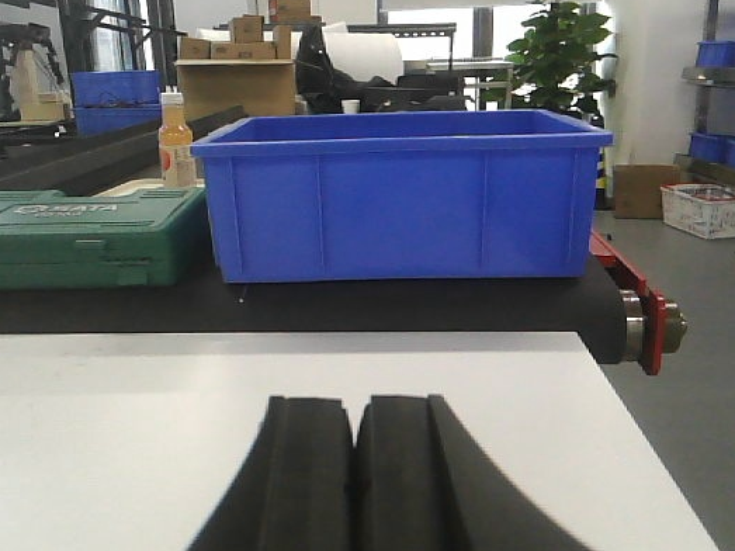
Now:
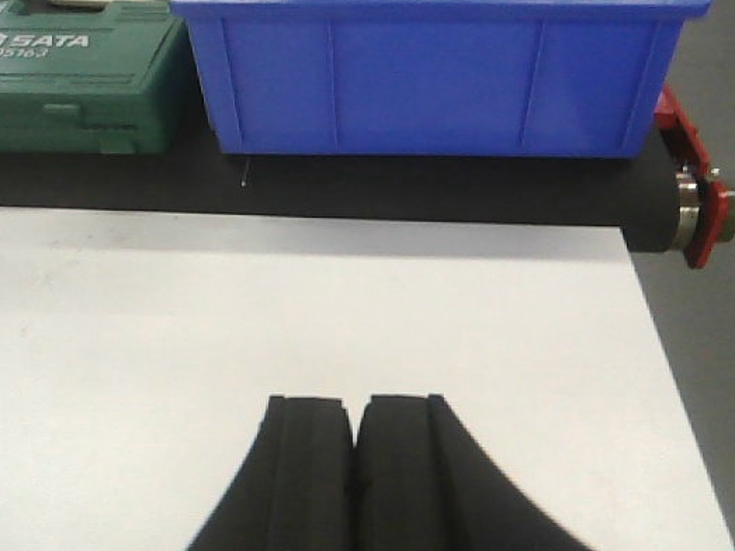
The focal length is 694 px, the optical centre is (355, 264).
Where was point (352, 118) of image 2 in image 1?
[336, 246]
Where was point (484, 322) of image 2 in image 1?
[459, 389]
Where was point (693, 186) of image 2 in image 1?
[635, 299]
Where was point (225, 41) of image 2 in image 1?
[233, 181]
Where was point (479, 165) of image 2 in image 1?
[449, 286]
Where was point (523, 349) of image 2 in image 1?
[496, 404]
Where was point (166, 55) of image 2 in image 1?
[181, 213]
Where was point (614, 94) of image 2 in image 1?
[554, 218]
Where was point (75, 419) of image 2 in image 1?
[72, 462]
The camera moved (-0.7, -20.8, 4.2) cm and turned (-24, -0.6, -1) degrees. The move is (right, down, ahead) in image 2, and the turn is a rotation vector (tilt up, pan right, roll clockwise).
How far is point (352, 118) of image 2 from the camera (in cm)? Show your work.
In image 1: (336, 246)
Lens distortion: small
Corrected for the turn = (336, 246) rotated by (24, 0.6, 1) degrees = (345, -67)
Parallax in y = -67 - 118 = -185 px
Pixels from centre = -67 - 264 = -331 px
Depth = (focal length * move down - pixels from centre * move ahead) / parallax = (694 * (-20.8) - (-331) * 4.2) / (-185) = (-14435.2 - (-1390.2)) / (-185) = -13045 / (-185) = 70.5 cm
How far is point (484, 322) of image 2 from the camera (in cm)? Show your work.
In image 1: (459, 389)
Lens distortion: small
Corrected for the turn = (459, 389) rotated by (24, 0.6, 1) degrees = (468, 96)
Parallax in y = 96 - 322 = -226 px
Pixels from centre = 96 - 264 = -168 px
Depth = (focal length * move down - pixels from centre * move ahead) / parallax = (694 * (-20.8) - (-168) * 4.2) / (-226) = (-14435.2 - (-705.6)) / (-226) = -13729.6 / (-226) = 60.8 cm
